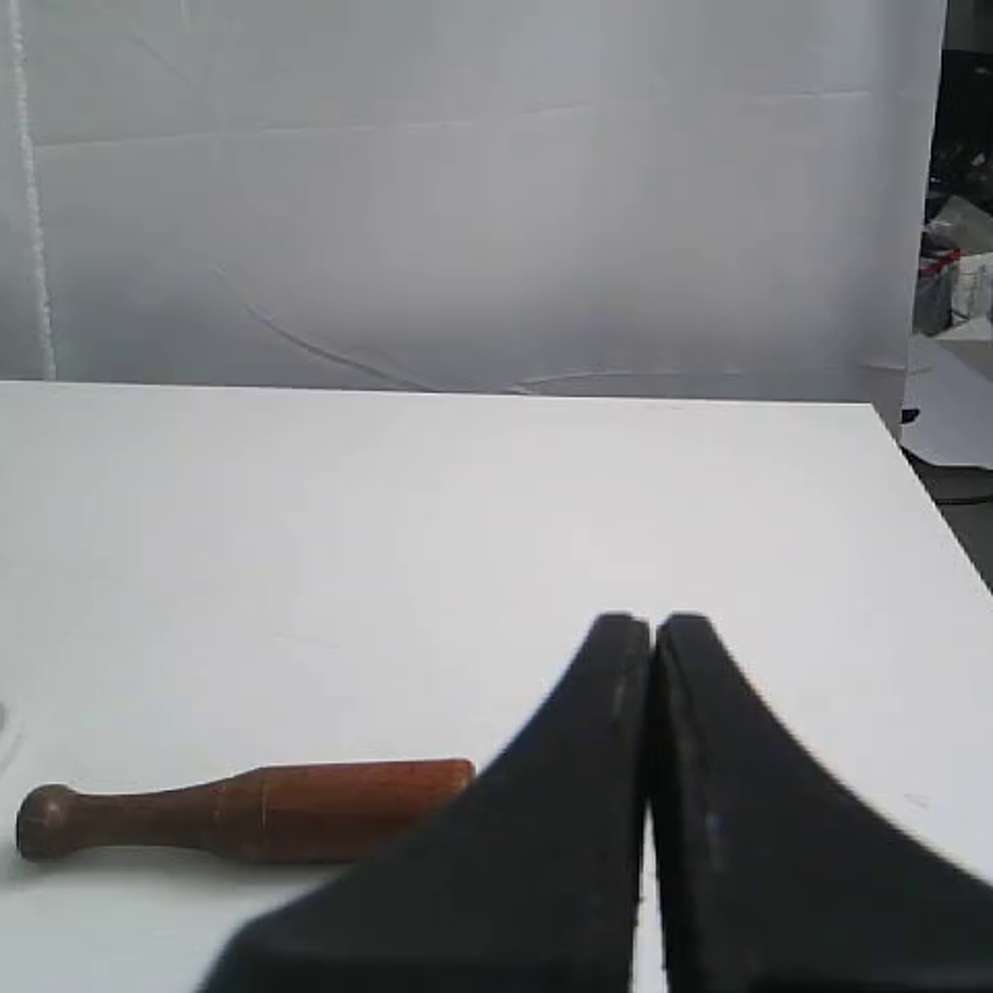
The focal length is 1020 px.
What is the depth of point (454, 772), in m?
0.357
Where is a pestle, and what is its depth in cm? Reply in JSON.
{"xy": [249, 809], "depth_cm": 34.2}
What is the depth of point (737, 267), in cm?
78.5
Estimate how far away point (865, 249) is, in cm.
78.0
